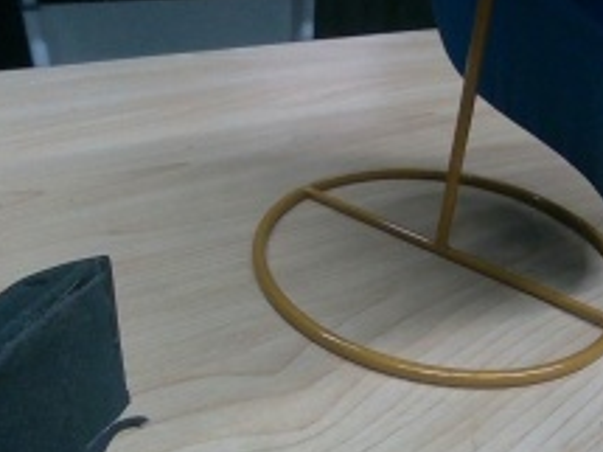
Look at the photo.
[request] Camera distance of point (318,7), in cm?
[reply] 239.9
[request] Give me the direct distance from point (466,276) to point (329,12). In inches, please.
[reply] 91.9
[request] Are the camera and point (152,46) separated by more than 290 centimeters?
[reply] no
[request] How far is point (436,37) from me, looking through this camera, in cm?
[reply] 60.7
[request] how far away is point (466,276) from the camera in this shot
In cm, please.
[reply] 25.0
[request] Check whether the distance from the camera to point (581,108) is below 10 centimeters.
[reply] no
